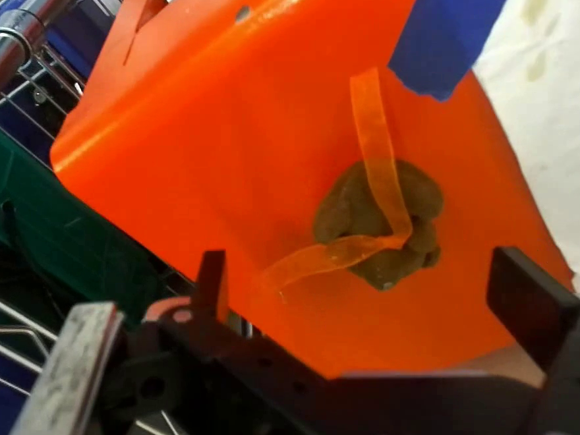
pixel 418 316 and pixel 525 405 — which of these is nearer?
pixel 525 405

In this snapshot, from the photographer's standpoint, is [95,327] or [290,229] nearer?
[95,327]

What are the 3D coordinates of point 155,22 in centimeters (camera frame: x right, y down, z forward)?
(-6.4, -9.2, 22.7)

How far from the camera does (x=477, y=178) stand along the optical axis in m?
0.197

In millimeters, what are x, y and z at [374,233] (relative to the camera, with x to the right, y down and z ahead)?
(32, 6, 185)

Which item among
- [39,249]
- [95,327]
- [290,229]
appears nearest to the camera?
[95,327]

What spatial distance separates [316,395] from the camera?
0.080m

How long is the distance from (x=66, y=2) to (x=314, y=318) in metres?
0.378

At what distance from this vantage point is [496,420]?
8.5cm

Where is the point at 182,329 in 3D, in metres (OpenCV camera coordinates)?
(-0.024, 0.025, 0.107)

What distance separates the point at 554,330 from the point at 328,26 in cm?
11.0

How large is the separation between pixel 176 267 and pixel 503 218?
0.146m

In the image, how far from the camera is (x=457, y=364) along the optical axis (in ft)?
0.974

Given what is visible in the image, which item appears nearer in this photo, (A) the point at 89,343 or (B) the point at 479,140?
(A) the point at 89,343

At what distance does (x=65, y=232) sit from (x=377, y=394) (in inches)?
16.64

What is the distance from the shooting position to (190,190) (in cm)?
19.2

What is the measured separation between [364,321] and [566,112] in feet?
0.450

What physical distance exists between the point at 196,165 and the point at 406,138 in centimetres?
8.0

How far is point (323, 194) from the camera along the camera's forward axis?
198mm

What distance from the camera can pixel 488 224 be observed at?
215 millimetres

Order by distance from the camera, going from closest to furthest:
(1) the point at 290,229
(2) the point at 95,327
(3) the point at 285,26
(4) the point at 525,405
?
(4) the point at 525,405 < (2) the point at 95,327 < (3) the point at 285,26 < (1) the point at 290,229

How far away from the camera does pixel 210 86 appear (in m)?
0.166

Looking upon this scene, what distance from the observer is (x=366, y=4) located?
0.150 metres
